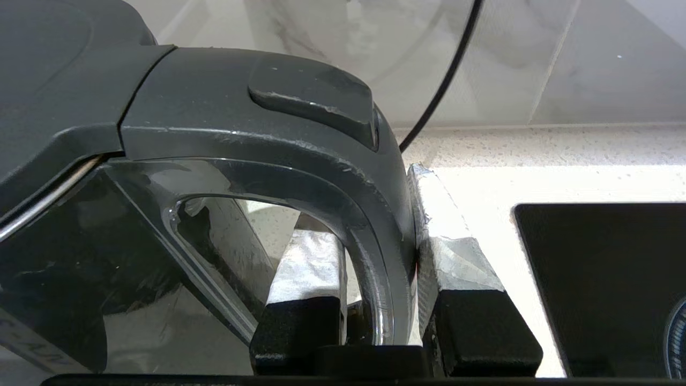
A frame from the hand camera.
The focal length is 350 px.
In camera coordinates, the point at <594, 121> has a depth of 14.5 inches.
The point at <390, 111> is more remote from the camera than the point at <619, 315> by 3.5 inches.
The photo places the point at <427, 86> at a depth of 13.6 inches.
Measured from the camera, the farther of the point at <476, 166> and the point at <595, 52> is the point at <476, 166>.
